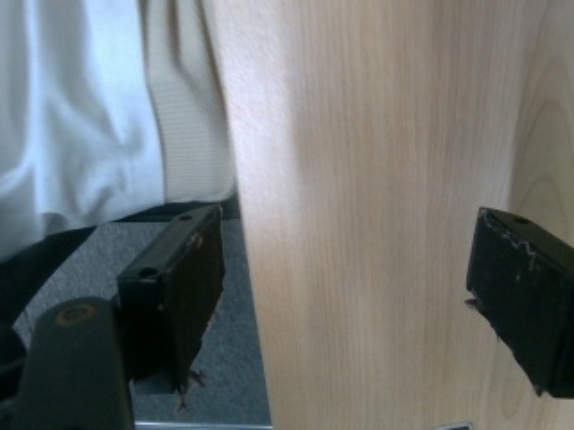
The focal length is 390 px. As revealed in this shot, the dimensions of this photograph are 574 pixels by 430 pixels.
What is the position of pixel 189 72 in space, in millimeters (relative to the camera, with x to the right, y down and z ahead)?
(-48, -70, 193)

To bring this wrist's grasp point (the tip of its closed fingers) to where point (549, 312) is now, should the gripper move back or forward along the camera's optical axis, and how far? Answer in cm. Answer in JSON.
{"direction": "back", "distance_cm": 4.2}

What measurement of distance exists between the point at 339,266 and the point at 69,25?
0.535 feet

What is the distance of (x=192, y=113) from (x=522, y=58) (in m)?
0.151

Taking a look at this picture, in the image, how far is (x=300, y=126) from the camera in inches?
6.20

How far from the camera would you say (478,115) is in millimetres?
148

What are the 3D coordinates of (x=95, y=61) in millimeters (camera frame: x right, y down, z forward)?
(-91, -73, 189)

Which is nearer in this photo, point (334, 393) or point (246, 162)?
point (246, 162)

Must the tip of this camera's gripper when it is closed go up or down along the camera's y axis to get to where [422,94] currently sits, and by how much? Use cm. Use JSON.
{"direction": "up", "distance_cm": 5.3}

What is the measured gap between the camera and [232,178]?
0.785ft

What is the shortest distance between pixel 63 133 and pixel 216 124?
0.078 meters

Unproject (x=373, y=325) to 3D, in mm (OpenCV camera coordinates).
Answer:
(42, 53, 185)

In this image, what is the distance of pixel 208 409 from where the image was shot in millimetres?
1040

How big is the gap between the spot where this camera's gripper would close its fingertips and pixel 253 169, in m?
0.066

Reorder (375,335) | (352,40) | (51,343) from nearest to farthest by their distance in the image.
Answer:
(51,343), (352,40), (375,335)

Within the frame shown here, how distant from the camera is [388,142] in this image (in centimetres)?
15.5

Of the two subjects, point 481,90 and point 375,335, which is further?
point 375,335

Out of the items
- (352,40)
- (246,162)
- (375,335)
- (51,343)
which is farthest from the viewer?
(375,335)

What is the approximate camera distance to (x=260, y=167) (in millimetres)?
165

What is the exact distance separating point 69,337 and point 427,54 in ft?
0.467

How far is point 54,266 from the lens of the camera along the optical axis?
0.368m

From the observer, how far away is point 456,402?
19.4 cm

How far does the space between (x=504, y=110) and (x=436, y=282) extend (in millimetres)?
78

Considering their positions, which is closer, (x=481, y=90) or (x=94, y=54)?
(x=481, y=90)

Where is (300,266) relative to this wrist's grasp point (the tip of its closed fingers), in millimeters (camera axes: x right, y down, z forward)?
(-9, 17, 67)

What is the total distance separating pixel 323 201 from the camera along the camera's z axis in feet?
0.548

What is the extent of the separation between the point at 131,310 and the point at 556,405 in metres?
0.216
